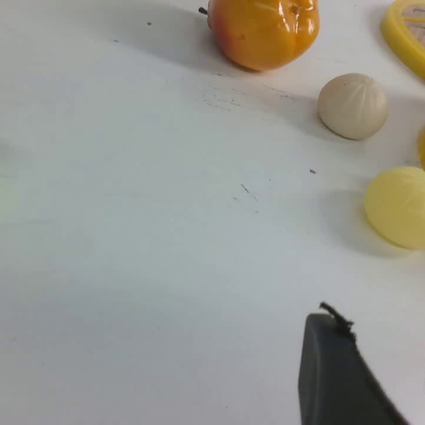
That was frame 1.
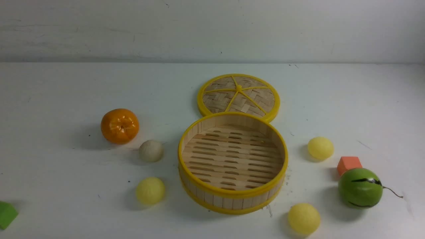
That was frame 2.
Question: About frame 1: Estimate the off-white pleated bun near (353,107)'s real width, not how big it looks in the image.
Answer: approximately 5.0 cm

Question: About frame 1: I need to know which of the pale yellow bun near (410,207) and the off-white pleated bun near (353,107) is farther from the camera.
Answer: the off-white pleated bun

